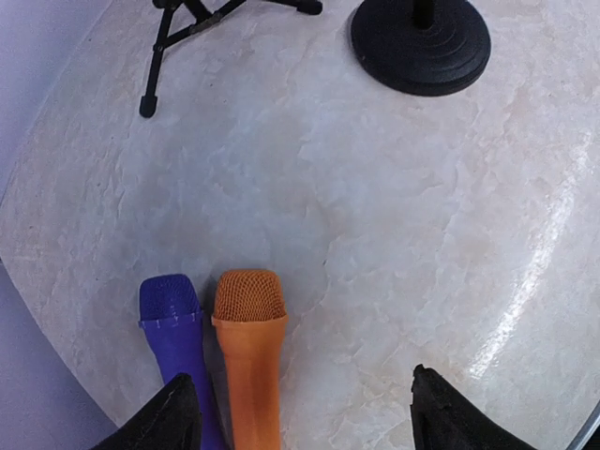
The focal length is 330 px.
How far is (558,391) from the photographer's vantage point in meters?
0.170

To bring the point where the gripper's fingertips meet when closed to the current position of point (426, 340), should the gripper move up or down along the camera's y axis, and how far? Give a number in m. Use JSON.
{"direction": "down", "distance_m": 0.027}

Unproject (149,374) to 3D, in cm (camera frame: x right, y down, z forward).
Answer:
(-13.4, 13.2, 25.2)

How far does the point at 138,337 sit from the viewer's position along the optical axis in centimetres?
25.9

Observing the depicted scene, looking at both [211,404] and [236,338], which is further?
[211,404]

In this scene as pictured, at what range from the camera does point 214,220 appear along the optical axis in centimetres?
25.2

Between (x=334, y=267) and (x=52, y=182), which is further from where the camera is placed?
(x=52, y=182)

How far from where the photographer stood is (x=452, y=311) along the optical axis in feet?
0.659

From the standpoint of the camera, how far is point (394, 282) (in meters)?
0.214

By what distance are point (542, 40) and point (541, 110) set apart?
7.5cm

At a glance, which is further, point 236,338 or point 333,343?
point 333,343

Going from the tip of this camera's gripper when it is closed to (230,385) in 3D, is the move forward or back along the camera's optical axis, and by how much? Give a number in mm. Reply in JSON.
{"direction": "forward", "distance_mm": 102}

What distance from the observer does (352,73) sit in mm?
240

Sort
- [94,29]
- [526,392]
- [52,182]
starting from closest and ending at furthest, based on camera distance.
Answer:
[526,392] < [52,182] < [94,29]

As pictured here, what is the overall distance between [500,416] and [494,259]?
11.6 centimetres

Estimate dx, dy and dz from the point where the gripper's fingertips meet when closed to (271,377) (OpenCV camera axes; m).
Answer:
(-0.020, 0.047, 0.103)

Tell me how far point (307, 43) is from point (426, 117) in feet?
0.389

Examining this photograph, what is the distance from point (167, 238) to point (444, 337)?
227mm

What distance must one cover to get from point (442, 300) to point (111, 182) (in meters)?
0.308

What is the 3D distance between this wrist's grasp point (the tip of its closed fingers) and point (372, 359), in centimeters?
13.2

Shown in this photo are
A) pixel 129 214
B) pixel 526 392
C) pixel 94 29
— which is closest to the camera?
pixel 526 392

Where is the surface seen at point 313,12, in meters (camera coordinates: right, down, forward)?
(0.011, -0.189, 0.253)

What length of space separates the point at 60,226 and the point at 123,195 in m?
0.108

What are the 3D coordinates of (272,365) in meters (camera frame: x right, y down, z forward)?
(-0.018, 0.088, 0.197)

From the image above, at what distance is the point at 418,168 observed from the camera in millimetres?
219

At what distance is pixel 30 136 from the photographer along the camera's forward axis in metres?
0.351

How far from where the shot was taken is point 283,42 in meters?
0.259
